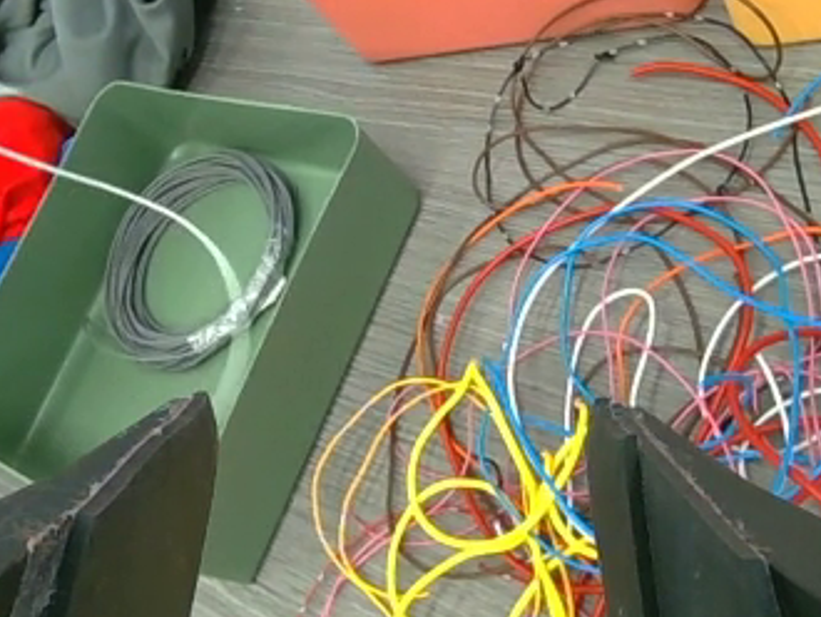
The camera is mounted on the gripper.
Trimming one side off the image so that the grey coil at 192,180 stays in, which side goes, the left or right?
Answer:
right
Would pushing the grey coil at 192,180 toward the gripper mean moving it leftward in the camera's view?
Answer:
no
